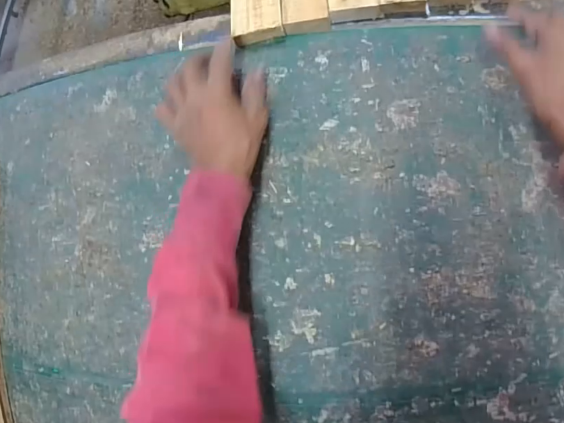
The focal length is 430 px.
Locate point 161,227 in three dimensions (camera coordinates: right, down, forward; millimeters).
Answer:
(-134, 18, 459)

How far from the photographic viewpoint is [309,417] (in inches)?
15.56

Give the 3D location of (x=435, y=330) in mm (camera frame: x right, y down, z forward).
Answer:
(143, 116, 383)

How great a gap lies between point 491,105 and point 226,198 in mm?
284

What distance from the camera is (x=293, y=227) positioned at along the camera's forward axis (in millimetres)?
428

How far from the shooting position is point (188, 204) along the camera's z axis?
377 millimetres

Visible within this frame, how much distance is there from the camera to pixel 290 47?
45.6 centimetres

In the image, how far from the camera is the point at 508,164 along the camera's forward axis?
0.390 m

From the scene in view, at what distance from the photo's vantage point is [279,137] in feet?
1.453

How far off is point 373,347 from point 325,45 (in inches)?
12.69

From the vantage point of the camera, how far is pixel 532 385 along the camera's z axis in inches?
13.63

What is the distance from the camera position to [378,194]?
415 millimetres

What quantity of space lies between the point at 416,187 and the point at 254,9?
0.885 ft

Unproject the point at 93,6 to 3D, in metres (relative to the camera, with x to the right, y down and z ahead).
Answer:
(-0.847, -0.824, 1.540)

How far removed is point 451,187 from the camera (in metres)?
0.399
